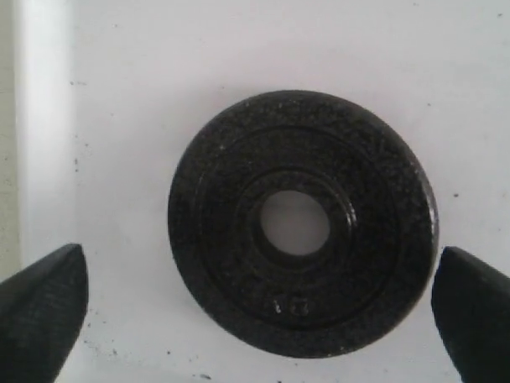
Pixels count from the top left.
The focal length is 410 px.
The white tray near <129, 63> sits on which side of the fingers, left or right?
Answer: left
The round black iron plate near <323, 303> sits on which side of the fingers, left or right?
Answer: right
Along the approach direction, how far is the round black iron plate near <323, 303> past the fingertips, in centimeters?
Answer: 0.9
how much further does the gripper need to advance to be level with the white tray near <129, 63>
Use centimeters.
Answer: 5.9
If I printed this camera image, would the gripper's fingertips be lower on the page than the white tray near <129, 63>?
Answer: yes
